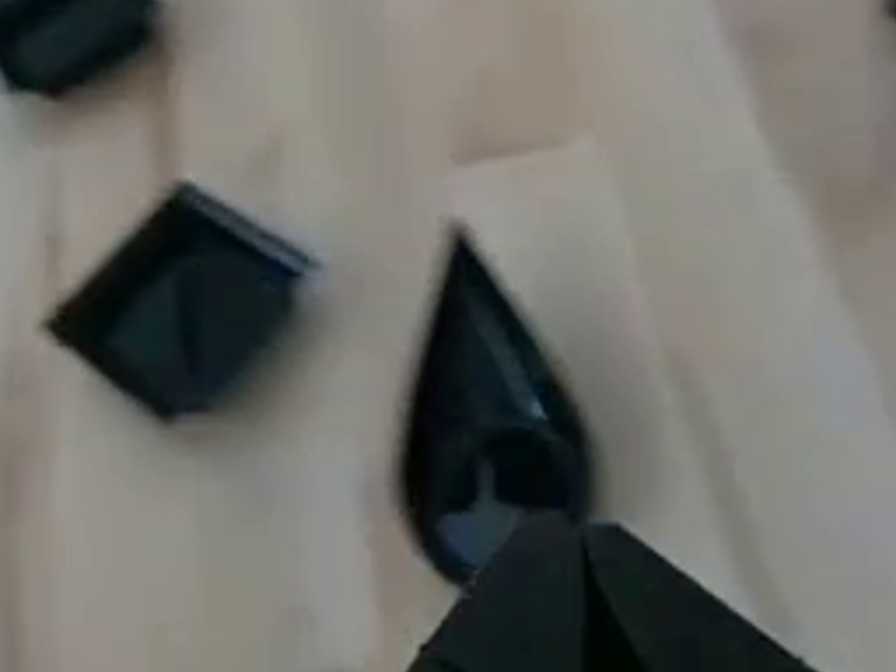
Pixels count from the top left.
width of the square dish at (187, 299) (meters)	0.06
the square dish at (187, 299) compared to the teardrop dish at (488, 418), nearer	teardrop dish
